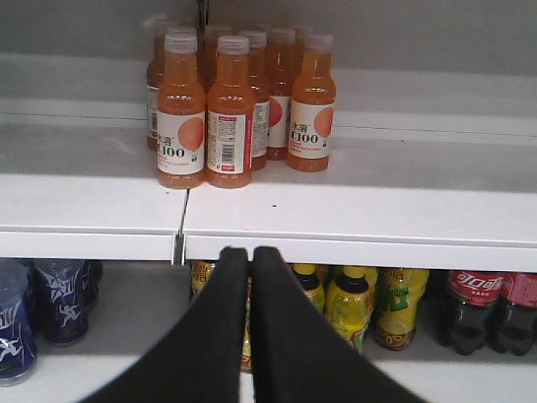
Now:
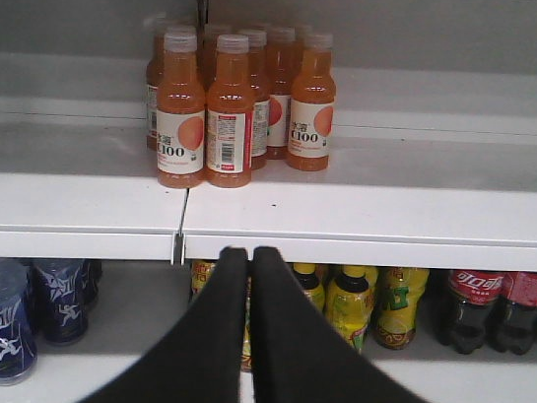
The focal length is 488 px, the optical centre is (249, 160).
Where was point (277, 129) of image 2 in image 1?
[277, 130]
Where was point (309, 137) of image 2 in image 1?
[310, 138]
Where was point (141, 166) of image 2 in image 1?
[141, 166]
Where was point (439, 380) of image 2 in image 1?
[439, 381]
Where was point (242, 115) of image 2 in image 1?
[243, 116]
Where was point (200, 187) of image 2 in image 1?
[200, 188]
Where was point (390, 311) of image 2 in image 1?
[390, 312]
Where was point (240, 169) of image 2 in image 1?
[241, 170]
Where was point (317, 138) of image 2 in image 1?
[317, 139]
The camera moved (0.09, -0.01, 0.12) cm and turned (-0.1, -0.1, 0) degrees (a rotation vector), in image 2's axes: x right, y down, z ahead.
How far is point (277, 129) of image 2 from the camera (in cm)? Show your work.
Match in image 1: (277, 130)
Lens distortion: small
With the camera's turn undone = (277, 130) rotated by (0.1, 0.1, 0) degrees = (278, 129)
Shift in x = 278 - 277 = 1 px, too small to triangulate
Estimated depth ≈ 73.6 cm
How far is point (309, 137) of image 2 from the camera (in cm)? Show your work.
Match in image 1: (310, 138)
Lens distortion: small
With the camera's turn undone = (310, 138) rotated by (0.1, 0.1, 0) degrees = (311, 137)
Shift in x = 311 - 309 = 2 px, too small to triangulate
Estimated depth ≈ 70.1 cm
